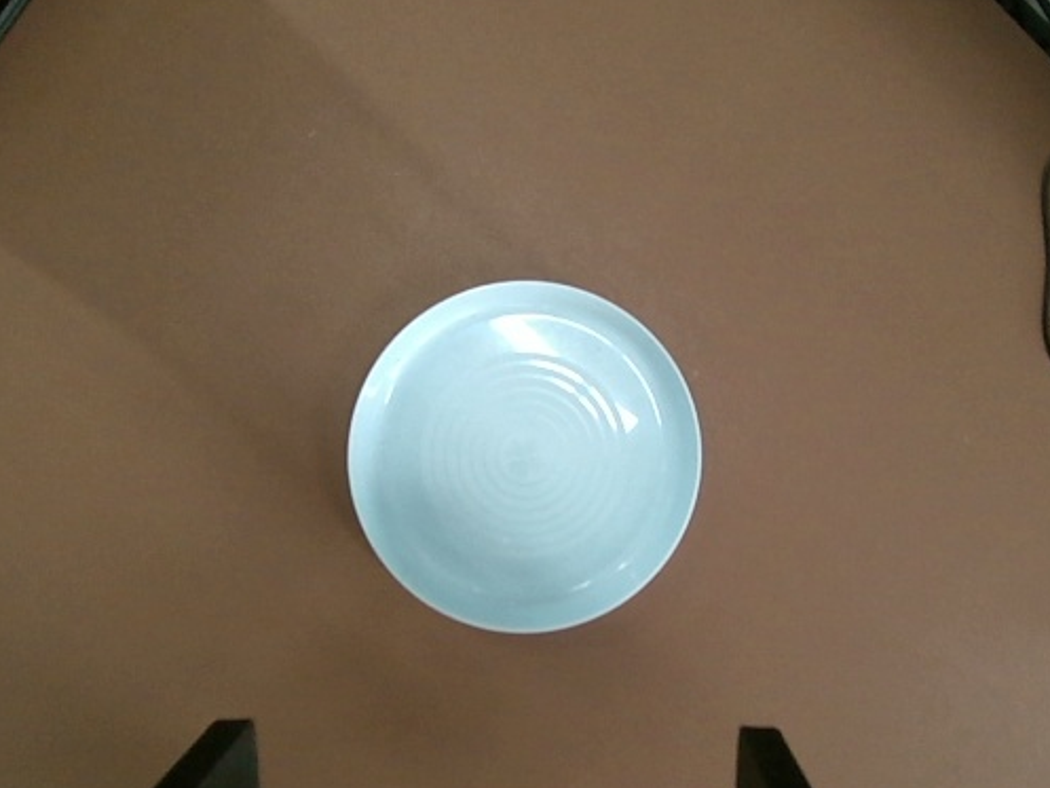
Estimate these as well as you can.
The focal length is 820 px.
breadth of the plate at (527, 451): 18.5 cm.
the plate at (527, 451) camera range: 44.2 cm.
